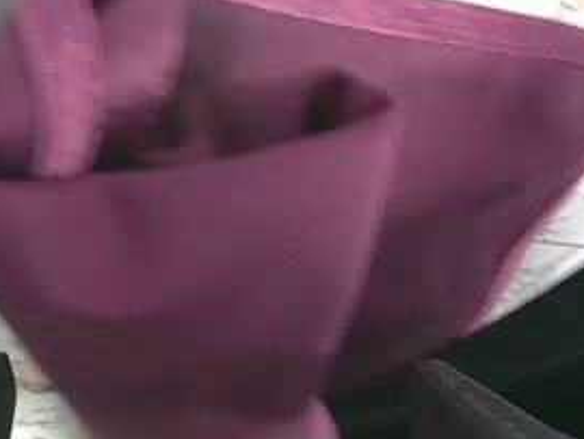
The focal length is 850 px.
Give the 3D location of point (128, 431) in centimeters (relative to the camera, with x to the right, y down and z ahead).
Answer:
(-3.0, 3.9, 15.2)

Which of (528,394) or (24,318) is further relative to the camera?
(528,394)

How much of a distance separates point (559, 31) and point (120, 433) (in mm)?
122

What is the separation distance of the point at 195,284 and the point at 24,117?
0.038 metres

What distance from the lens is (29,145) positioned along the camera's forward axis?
0.375 ft

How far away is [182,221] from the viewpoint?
0.128 m

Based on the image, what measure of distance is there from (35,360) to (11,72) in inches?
1.95

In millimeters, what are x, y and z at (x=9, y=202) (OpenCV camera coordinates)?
(-39, -2, 114)

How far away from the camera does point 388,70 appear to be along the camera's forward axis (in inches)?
6.35

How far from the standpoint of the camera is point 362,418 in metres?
0.192

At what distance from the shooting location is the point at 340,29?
148 mm

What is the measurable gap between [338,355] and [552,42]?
8.6 centimetres

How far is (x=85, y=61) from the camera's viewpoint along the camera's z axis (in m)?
0.112

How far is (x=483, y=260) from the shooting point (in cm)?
23.3

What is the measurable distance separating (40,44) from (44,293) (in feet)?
0.117

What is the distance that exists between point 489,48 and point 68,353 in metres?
0.103

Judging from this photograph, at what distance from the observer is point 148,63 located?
11.9 cm

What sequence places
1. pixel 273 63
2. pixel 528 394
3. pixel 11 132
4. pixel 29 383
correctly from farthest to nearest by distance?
pixel 528 394 → pixel 29 383 → pixel 273 63 → pixel 11 132

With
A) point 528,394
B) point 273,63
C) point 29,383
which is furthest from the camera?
point 528,394

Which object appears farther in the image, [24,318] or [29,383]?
[29,383]

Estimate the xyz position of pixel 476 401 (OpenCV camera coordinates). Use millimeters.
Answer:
(26, 26, 122)

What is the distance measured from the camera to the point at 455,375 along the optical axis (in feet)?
0.445
